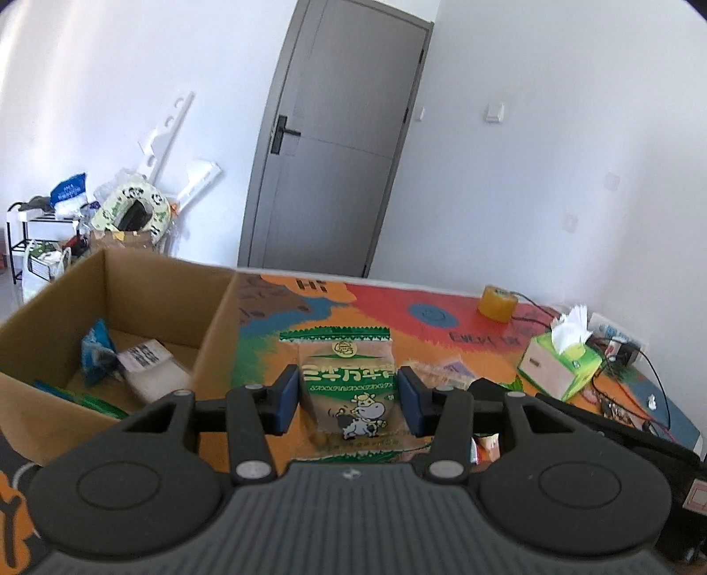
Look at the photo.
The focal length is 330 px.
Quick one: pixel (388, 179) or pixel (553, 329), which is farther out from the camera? Of the two, pixel (553, 329) and pixel (388, 179), the farther is pixel (388, 179).
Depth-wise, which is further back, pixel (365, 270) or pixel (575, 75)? Of pixel (365, 270) and pixel (575, 75), the more distant from the viewpoint is pixel (365, 270).
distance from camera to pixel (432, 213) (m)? Relative to the camera, pixel (432, 213) sits at a depth of 1.56 m.
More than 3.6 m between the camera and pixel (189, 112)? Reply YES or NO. NO
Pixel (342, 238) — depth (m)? Measured from the camera, pixel (342, 238) is 2.09 m away.
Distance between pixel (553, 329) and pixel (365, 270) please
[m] Pixel (365, 270) lies at a distance from pixel (553, 329) of about 1.86 m.
